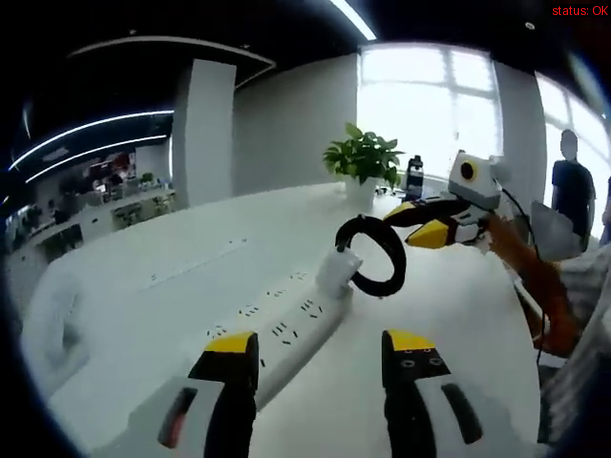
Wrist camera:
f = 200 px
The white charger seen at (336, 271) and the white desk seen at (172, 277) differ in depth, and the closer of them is the white charger.
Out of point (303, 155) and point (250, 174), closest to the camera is point (303, 155).
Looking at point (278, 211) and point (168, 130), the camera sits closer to point (278, 211).
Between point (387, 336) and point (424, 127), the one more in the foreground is point (387, 336).
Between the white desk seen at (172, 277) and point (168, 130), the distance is 5.4 metres.
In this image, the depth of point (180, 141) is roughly 2.1 metres.
